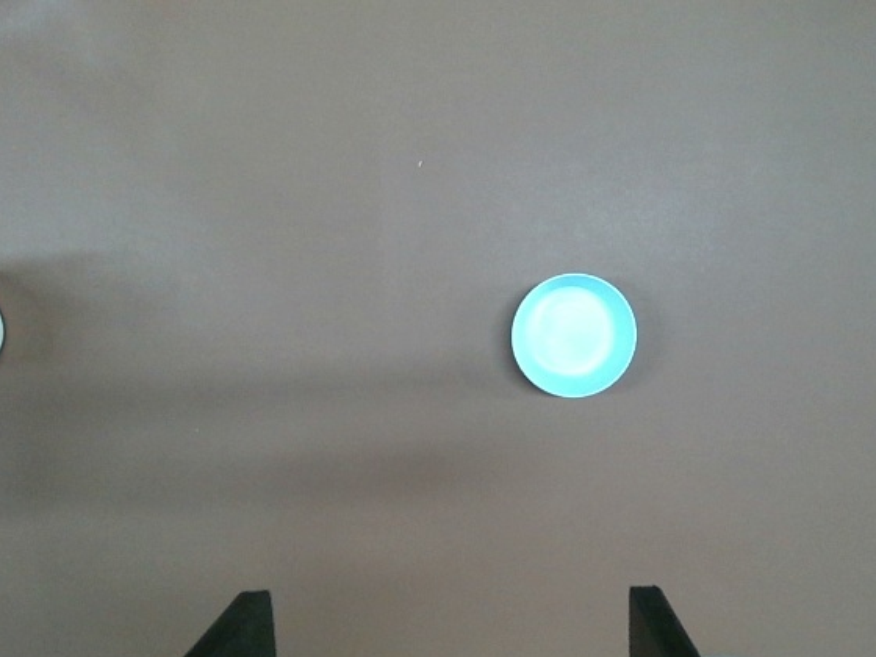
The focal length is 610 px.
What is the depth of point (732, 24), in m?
0.574
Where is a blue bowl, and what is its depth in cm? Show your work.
Position in the image: (573, 324)
Endpoints: (512, 335), (635, 335)
Span in pixels = 635 - 512 = 123 px
Actual span: about 12.3 cm
Distance = focal length * actual span / span in pixels = 610 * 12.3 / 123 = 61.0 cm
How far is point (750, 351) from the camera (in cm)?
62.0
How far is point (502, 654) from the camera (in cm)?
68.0
